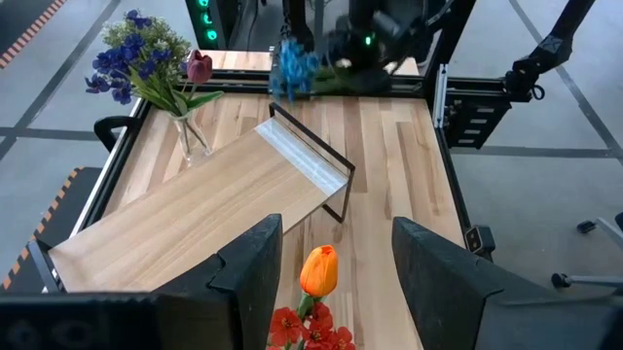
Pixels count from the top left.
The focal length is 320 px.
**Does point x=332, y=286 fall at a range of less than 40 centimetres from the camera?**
Yes

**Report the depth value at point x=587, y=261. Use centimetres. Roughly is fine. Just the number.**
151

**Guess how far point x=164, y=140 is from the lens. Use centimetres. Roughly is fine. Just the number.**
74

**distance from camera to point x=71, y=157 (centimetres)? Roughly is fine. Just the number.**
174

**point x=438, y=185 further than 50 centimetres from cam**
Yes

